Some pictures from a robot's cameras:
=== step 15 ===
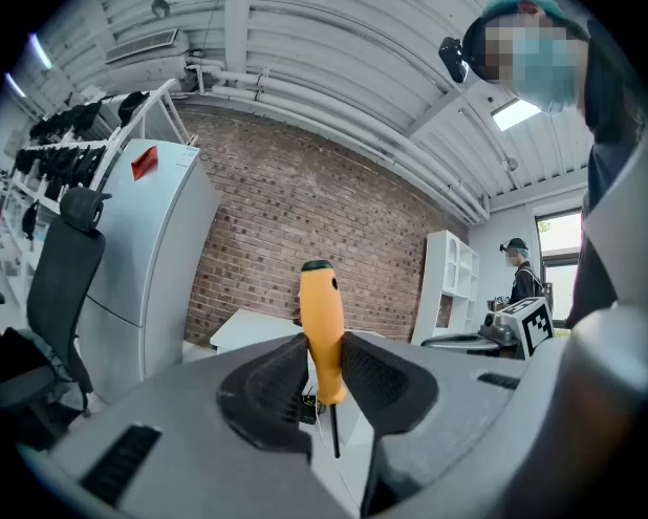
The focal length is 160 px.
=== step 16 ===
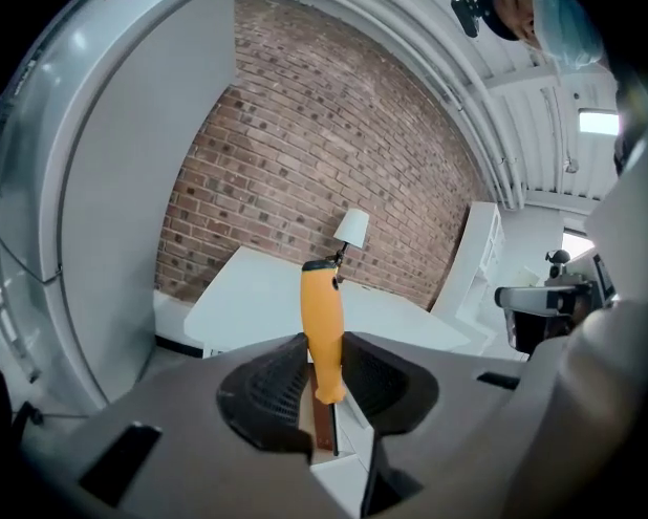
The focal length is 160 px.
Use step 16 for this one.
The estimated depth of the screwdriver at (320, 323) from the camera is 0.1 metres.
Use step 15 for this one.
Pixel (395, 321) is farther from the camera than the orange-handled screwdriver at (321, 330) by 1.5 metres.
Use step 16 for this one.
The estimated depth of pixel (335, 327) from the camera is 0.1 metres.
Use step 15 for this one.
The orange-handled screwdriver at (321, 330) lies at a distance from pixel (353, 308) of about 1.4 metres.
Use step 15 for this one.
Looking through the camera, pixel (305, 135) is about 1.4 metres away.
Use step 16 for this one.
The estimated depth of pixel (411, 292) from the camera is 1.3 metres.
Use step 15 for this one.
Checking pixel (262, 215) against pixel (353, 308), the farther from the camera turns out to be pixel (353, 308).
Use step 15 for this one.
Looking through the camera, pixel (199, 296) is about 1.0 metres away.
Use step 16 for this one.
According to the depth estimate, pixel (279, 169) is 0.7 metres from the camera.
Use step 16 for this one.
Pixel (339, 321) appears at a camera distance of 0.1 metres.
